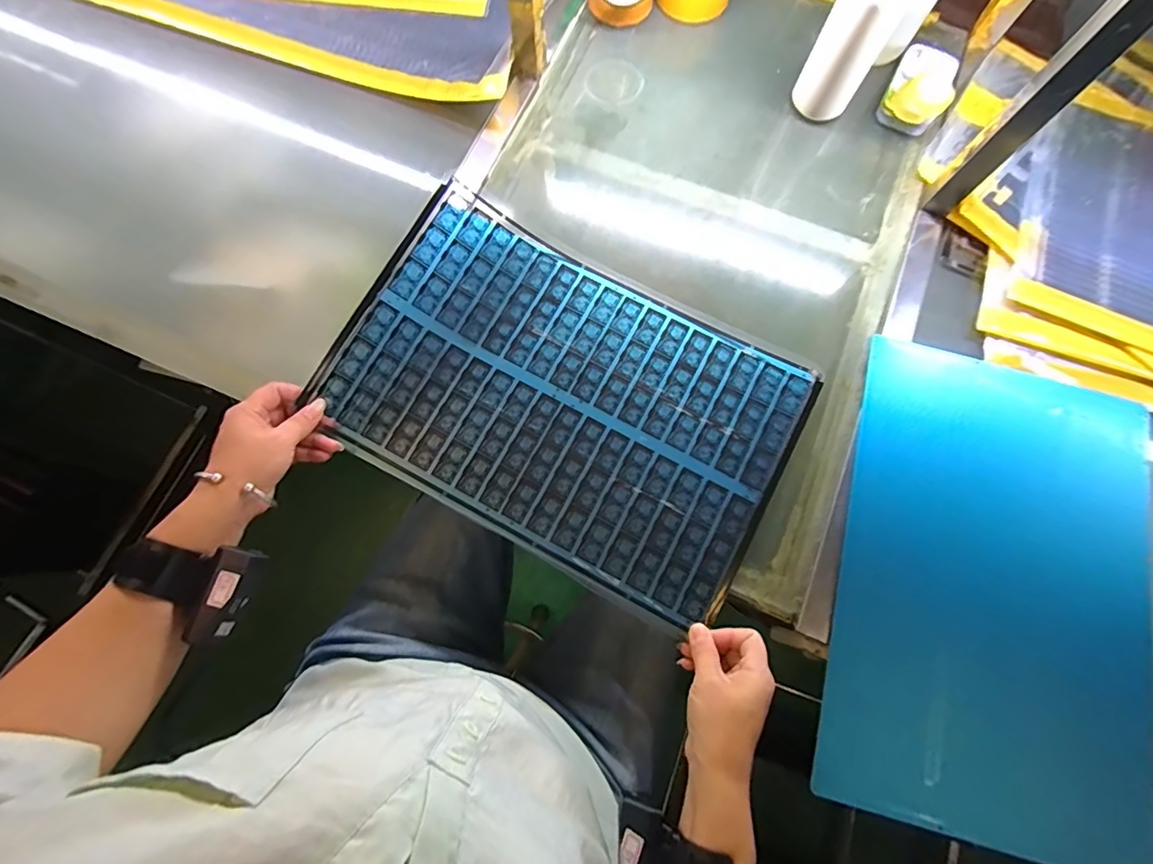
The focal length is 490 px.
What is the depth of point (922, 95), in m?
0.560
